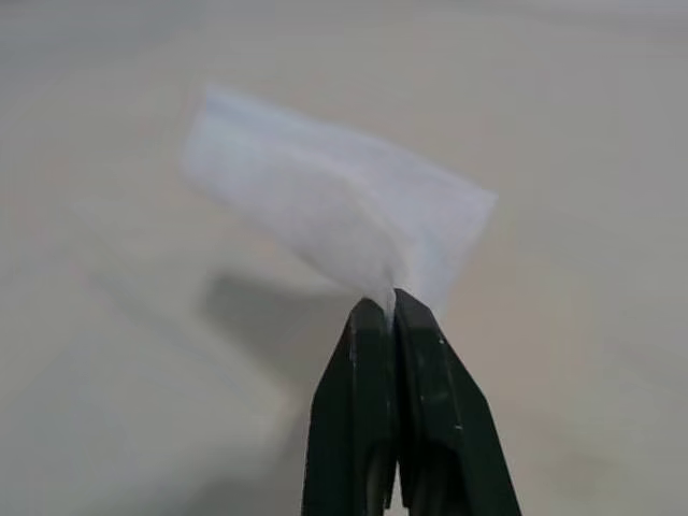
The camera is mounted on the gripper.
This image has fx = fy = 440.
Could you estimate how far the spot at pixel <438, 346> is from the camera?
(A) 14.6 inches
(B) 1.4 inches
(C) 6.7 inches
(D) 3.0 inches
(D)
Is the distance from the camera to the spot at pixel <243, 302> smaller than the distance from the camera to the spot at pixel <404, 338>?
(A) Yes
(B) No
(B)
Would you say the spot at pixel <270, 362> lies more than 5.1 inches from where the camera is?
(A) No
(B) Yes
(B)
